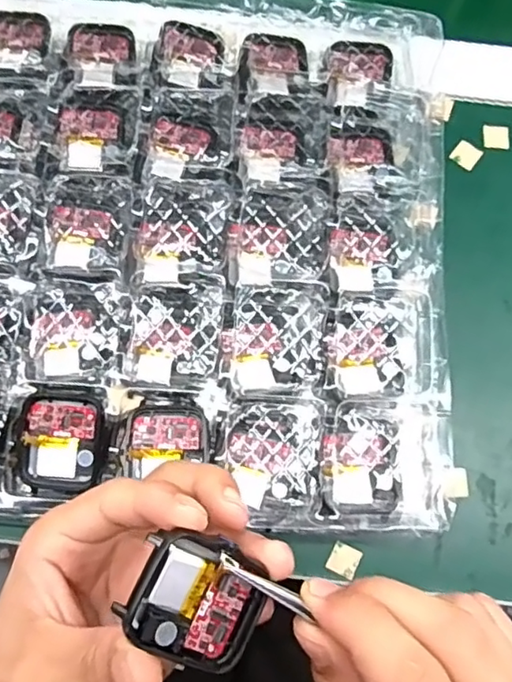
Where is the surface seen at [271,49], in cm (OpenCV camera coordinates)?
(0.8, -16.3, 33.5)

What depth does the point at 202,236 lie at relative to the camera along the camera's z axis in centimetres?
29.1

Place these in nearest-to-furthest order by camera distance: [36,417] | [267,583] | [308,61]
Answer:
[267,583]
[36,417]
[308,61]

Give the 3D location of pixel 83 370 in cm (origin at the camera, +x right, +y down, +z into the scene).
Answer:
(-8.5, 1.5, 28.1)

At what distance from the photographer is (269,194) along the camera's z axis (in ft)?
0.99

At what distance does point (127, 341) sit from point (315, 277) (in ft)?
0.32

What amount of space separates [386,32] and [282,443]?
9.24 inches

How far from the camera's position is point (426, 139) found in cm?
31.3

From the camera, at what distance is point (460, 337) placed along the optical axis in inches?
13.64

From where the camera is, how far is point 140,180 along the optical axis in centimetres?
29.7

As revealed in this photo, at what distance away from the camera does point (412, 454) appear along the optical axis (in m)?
0.28

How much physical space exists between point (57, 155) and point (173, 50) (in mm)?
87

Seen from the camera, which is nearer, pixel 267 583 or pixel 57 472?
pixel 267 583

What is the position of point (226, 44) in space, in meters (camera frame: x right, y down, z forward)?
(-0.017, -0.165, 0.332)

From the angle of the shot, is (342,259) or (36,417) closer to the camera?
(36,417)

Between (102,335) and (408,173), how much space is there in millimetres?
178

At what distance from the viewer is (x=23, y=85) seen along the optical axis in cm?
31.4

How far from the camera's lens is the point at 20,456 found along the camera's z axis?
26.1 centimetres

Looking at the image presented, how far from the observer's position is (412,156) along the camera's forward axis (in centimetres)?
31.5

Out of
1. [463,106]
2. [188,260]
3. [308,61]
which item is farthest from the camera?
[463,106]

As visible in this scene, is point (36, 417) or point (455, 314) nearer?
point (36, 417)

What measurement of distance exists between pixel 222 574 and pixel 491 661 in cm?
8.3

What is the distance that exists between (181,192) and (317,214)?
70 millimetres
